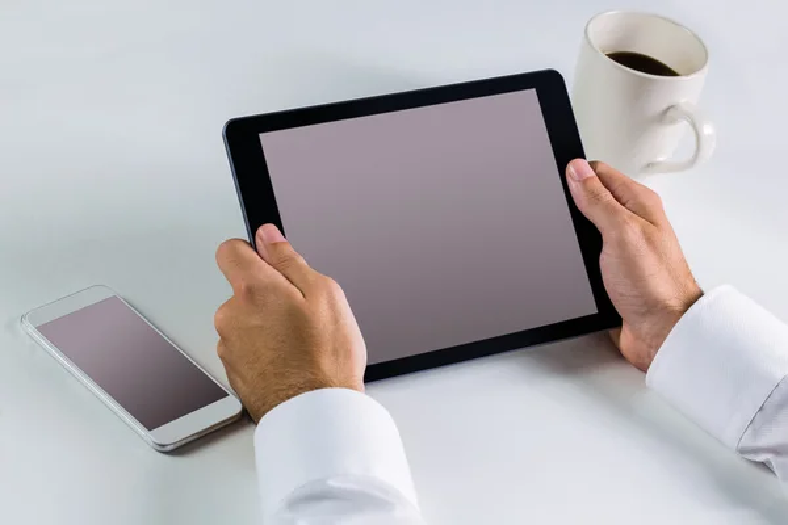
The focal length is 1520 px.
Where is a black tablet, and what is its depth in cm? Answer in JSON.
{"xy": [434, 213], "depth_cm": 103.2}
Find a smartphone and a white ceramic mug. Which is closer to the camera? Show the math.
Smartphone: at (133, 368), depth ~ 98.7 cm
White ceramic mug: at (641, 97), depth ~ 110.0 cm
Comparison: 98.7 < 110.0
Closer: smartphone
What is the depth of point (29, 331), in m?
1.006
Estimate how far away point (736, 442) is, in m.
0.976
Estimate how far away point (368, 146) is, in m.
1.026
